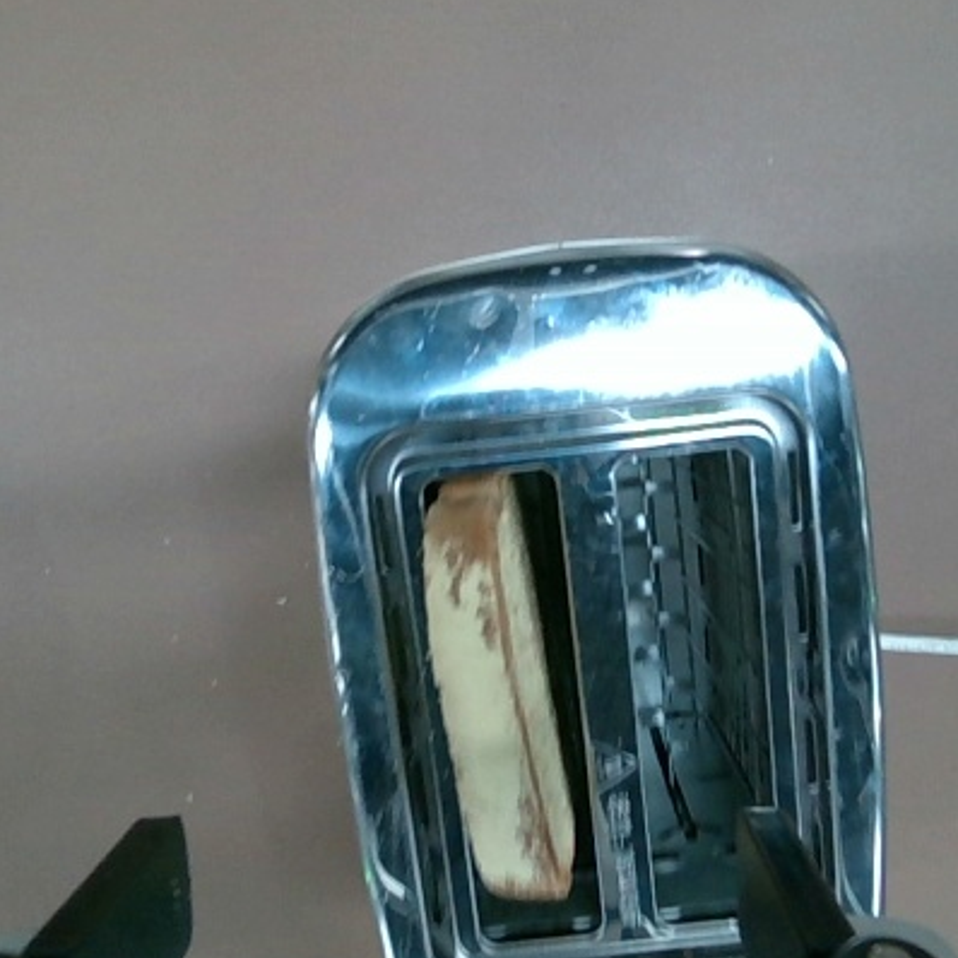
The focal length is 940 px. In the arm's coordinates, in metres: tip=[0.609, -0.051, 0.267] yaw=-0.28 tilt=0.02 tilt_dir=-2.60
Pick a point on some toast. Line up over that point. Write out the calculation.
Toast: pixel (501, 682)
Going straight down, the gripper lands at: (479, 721)
Offset right in the image ≈ 0.005 m
Offset up in the image ≈ 0.010 m
Image right, in the arm's axes = (cos(yaw), sin(yaw)) = (cos(-0.28), sin(-0.28)) = (0.961, -0.276)
Image up, in the arm's axes = (-sin(yaw), cos(yaw)) = (0.276, 0.961)
Move = offset right × image right + offset up × image up = 0.005 × (0.961, -0.276) + 0.010 × (0.276, 0.961) = (0.008, 0.008) m
New position = tip + move = (0.609, -0.051) + (0.008, 0.008) = (0.617, -0.043) m
Distance to move = √(0.008² + 0.008²) = 0.011 m
Lined up to begin with (within 0.02 m)? 0.011 < 0.02, so yes
